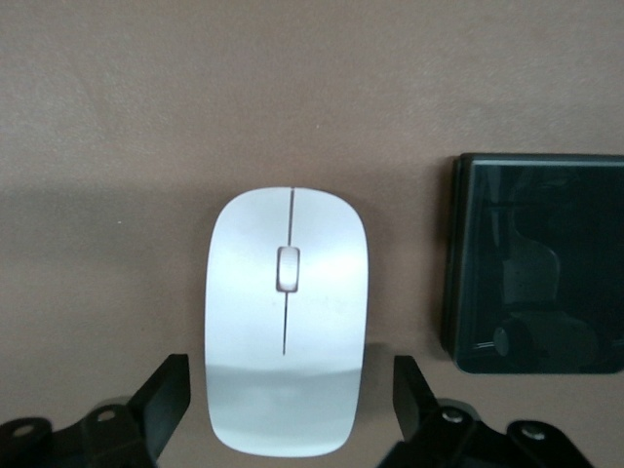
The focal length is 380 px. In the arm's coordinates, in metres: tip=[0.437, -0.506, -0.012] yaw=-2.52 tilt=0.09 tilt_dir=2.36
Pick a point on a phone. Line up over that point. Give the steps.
Phone: pixel (535, 263)
Spot straight below the gripper: (291, 381)
Gap right in the image ≈ 0.090 m
Gap up in the image ≈ 0.056 m
Image right, in the arm's axes = (cos(yaw), sin(yaw)) = (cos(-2.52), sin(-2.52)) = (-0.813, -0.582)
Image up, in the arm's axes = (-sin(yaw), cos(yaw)) = (0.582, -0.813)
Move = gap right × image right + gap up × image up = 0.090 × (-0.813, -0.582) + 0.056 × (0.582, -0.813) = (-0.041, -0.098) m
Target = tip + move = (0.437, -0.506) + (-0.041, -0.098) = (0.396, -0.604) m
Length of the move = √((-0.041)² + (-0.098)²) = 0.106 m
Lined up before the move (within 0.02 m)? 0.106 ≥ 0.02, so no
